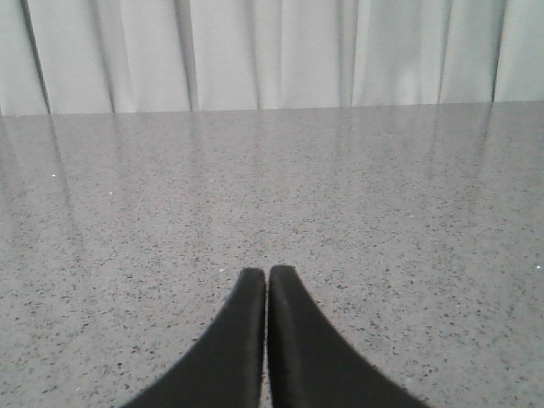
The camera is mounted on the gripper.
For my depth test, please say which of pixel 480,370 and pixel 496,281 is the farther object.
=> pixel 496,281
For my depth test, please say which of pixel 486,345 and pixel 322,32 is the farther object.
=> pixel 322,32
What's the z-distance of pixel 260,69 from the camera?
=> 73.7 centimetres
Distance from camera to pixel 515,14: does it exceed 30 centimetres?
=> yes
